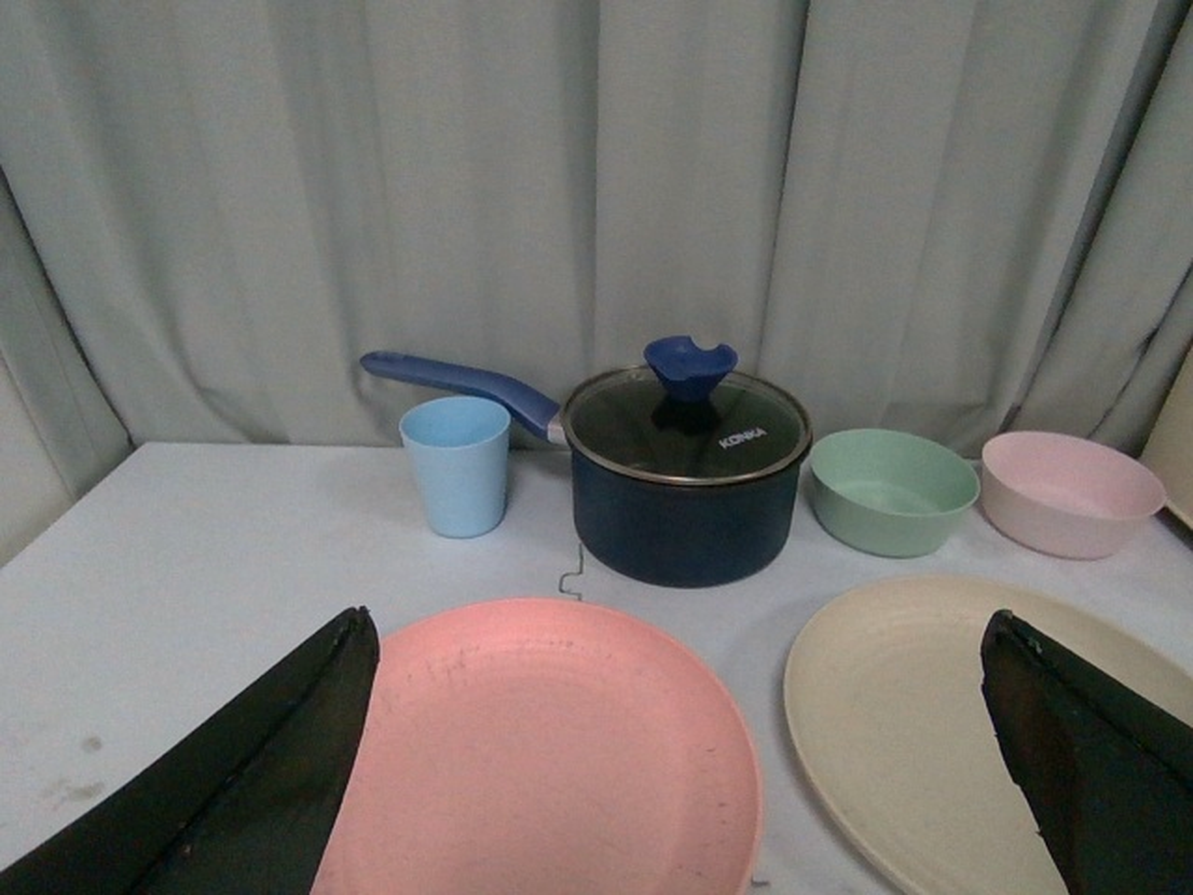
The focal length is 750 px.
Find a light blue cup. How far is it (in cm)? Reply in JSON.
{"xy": [444, 474], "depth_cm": 50.6}
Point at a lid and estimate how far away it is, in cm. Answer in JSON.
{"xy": [748, 433], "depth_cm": 48.6}
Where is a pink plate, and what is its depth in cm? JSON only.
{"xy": [552, 746], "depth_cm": 38.4}
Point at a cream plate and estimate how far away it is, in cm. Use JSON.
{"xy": [891, 731], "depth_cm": 39.2}
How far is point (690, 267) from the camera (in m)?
0.539
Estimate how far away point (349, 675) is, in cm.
9.1
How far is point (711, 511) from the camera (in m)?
0.462
